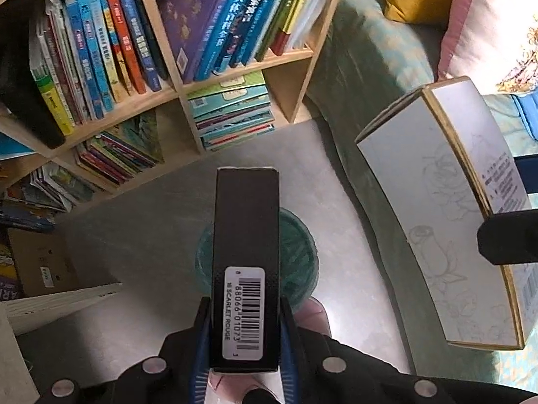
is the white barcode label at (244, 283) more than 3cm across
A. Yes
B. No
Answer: B.
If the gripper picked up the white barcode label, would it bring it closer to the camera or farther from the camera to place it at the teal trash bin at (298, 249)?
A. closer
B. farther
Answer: B.
